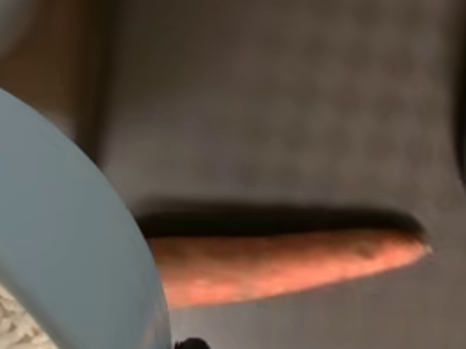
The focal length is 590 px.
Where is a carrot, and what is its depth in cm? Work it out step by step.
Position in the image: (217, 269)
Edges: (288, 235), (290, 291)
Apparent span = √((290 - 288)² + (291 - 235)²) = 56 px
True span ≈ 2.2 cm
Depth = focal length · true span / apparent span = 590 · 2.2 / 56 = 23.2 cm
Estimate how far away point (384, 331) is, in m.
0.266
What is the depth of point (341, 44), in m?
0.231
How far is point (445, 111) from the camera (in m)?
0.240
